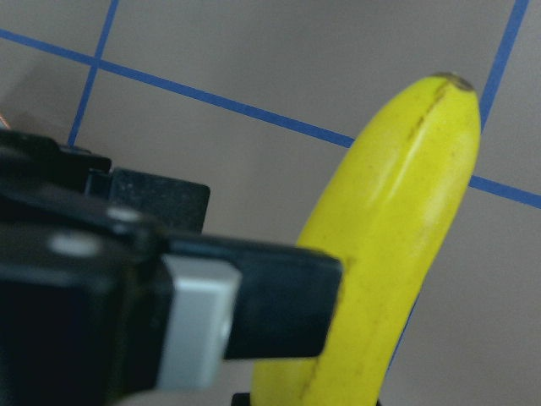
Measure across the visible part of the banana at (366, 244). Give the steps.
Actual size: about 4.1 cm
Opposite edges: (308, 220), (427, 271)
Size in pixels = sqrt((427 - 308)^2 + (271 - 220)^2) = 129 px
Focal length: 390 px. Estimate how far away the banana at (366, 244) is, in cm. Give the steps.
Distance from the camera = focal length * actual size / size in pixels = 390 * 4.1 / 129 = 12.4 cm
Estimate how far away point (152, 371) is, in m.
0.065
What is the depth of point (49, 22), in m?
0.465
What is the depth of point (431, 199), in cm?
11.8
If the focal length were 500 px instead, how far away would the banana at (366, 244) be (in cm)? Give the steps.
Distance from the camera = focal length * actual size / size in pixels = 500 * 4.1 / 129 = 15.9 cm
